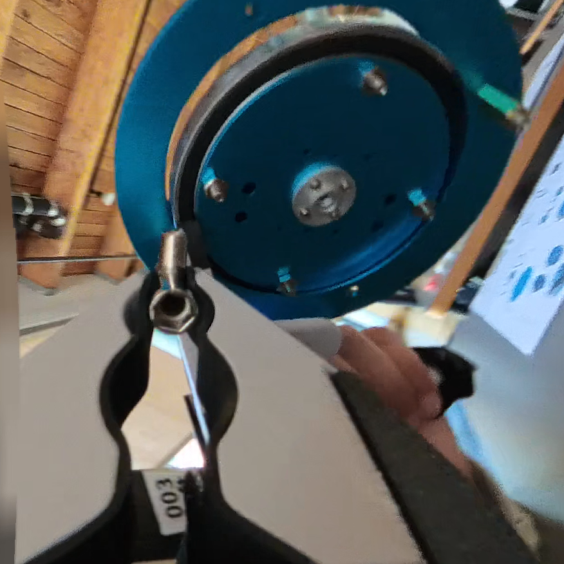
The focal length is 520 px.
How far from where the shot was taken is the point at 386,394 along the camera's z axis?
9.23 inches

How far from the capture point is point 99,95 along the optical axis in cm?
383.4

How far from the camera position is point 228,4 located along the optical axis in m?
0.136

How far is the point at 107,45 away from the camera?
12.432 ft

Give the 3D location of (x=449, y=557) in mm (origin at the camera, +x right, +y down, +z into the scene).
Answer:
(20, 35, 68)

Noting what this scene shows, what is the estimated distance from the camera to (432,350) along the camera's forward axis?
26.5 cm

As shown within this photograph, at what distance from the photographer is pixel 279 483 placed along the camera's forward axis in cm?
7.3

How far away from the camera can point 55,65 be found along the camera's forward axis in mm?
3575

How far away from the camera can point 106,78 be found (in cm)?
381.8

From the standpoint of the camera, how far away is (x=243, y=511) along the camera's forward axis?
6.8 cm

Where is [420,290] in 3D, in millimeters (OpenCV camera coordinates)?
(349, 34, 1542)
